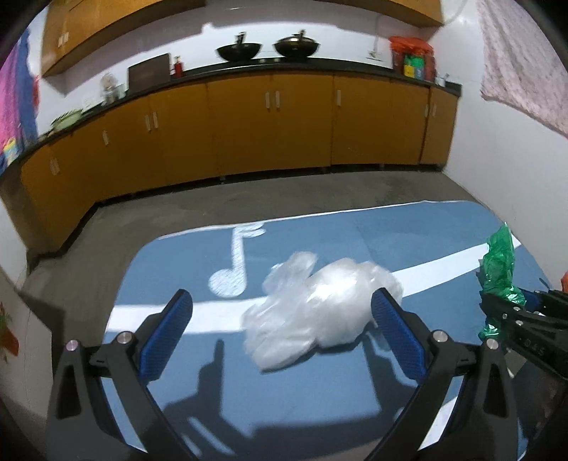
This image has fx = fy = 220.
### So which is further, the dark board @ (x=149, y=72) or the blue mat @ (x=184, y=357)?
The more distant is the dark board.

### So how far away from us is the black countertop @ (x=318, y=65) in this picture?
Depth: 96.9 cm.

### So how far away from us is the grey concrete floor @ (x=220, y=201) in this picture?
Around 124.1 cm.

